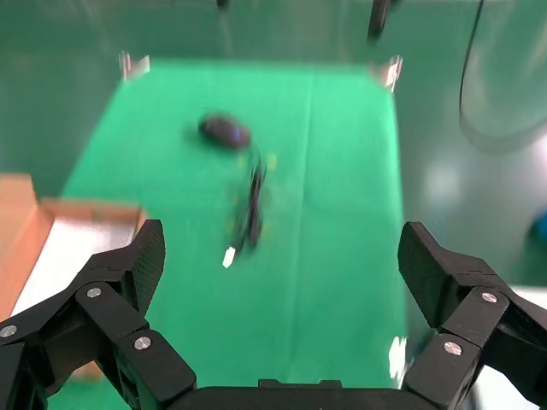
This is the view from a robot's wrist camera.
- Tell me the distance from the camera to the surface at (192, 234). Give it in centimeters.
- Approx. 58.8 cm.
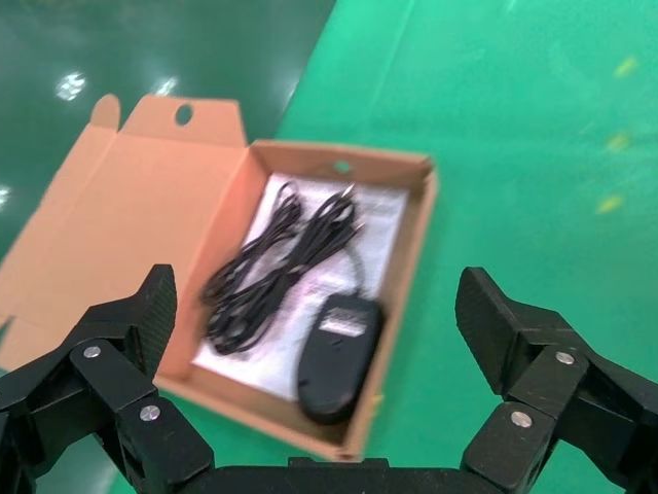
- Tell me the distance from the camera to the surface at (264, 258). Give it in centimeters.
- Approx. 41.6 cm.
